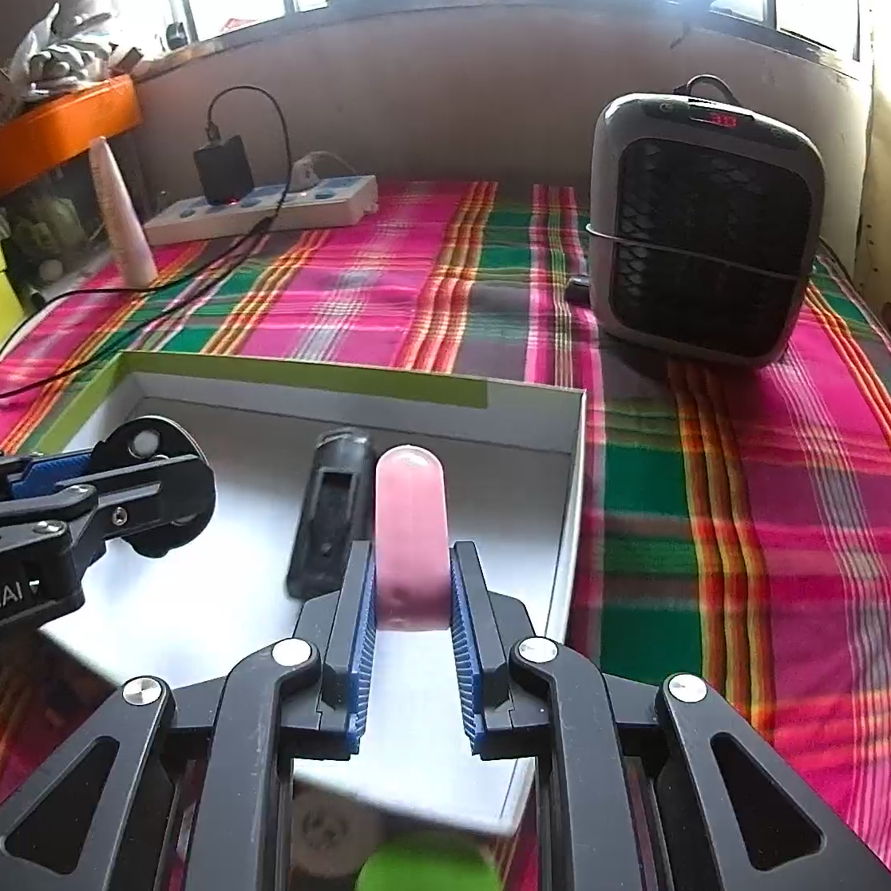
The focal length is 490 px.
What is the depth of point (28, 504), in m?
0.09
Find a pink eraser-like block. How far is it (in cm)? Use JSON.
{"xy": [412, 548], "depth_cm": 11.5}
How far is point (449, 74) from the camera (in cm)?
42.4
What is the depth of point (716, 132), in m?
0.15
